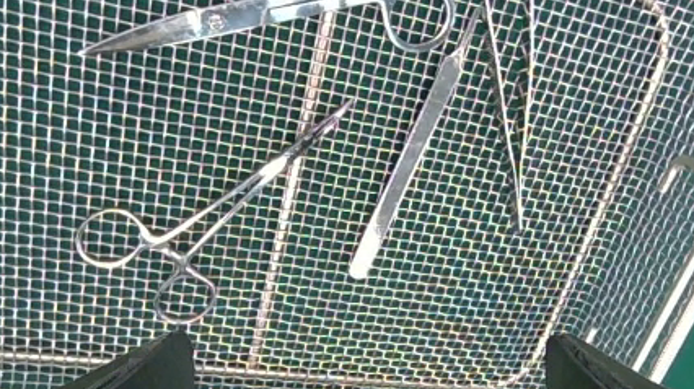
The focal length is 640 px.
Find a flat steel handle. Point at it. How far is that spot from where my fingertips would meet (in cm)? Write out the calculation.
Where the fingertips would meet: at (371, 344), depth ≈ 14.9 cm
Flat steel handle: at (404, 166), depth ≈ 27.6 cm
Ahead = object depth - fingertip depth = 27.6 - 14.9 = 12.7 cm
Right of the fingertips ≈ 1.0 cm
Down from the fingertips ≈ -6.2 cm
Distance = √(ahead² + right² + down²) = √(12.7² + 1.0² + (-6.2)²) = 14.2 cm
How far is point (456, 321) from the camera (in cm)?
32.5
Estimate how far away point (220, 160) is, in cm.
25.9
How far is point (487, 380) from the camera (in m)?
0.350
